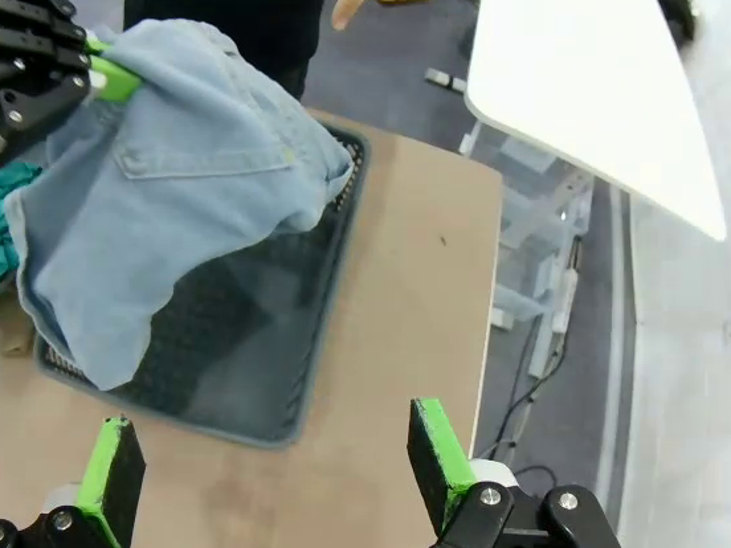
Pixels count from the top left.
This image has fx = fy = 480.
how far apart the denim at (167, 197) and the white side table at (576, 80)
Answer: Approximately 840 mm.
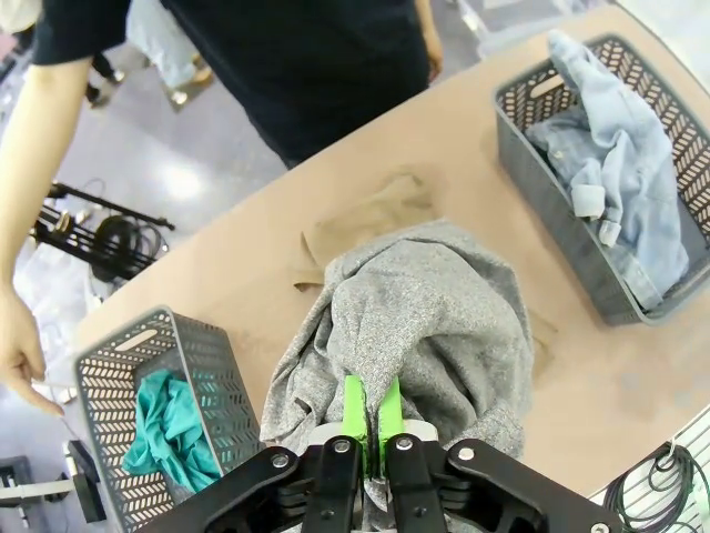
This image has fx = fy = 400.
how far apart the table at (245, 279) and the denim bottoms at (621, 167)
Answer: Approximately 494 mm.
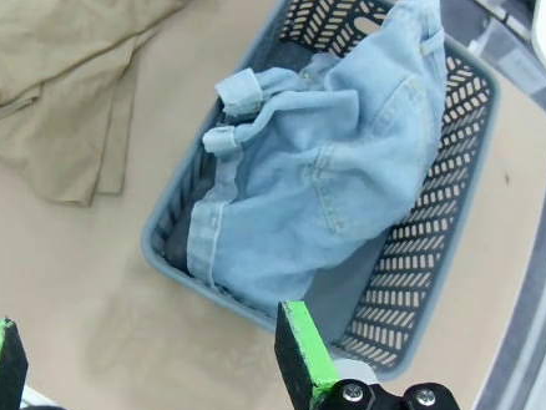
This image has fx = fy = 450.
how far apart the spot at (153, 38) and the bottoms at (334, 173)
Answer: Approximately 263 mm.
